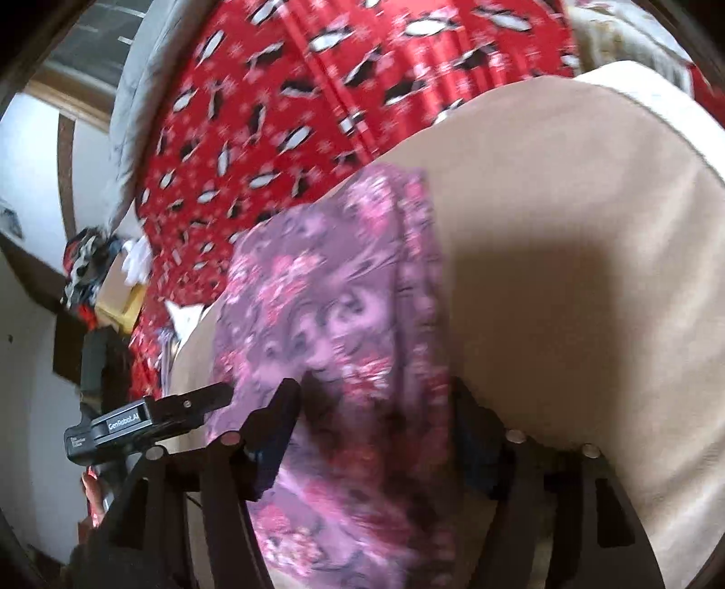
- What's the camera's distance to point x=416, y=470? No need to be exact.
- 0.09 metres
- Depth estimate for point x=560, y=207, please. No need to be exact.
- 0.10 metres
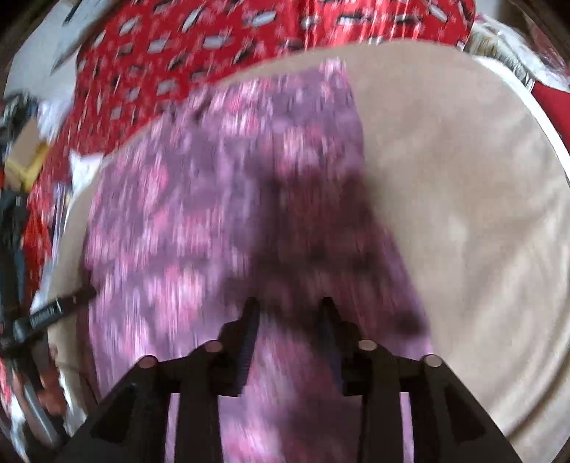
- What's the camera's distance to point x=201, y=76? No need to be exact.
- 0.32 metres
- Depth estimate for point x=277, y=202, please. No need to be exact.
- 0.15 metres
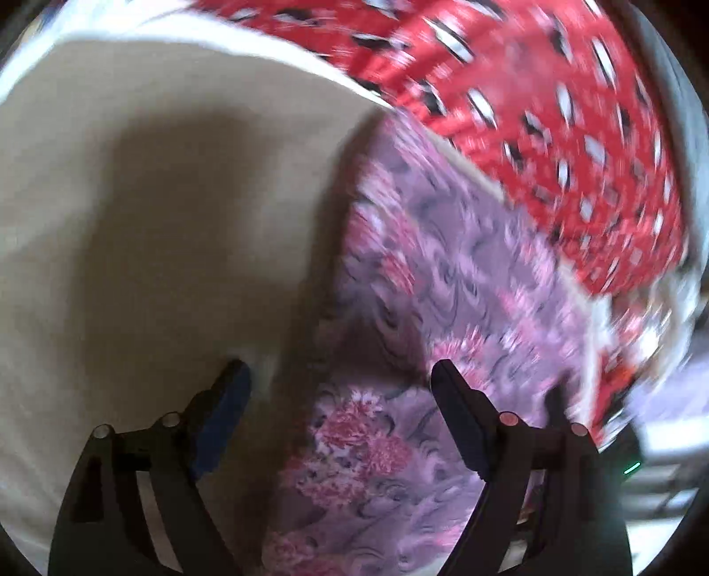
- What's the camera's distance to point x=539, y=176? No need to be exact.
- 0.27 metres
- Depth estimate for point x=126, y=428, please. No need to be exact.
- 0.06 metres
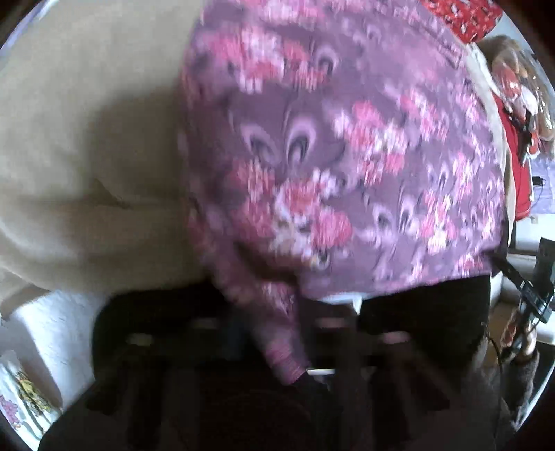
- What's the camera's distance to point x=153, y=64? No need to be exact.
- 0.11 metres
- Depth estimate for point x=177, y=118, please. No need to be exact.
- 0.12 metres
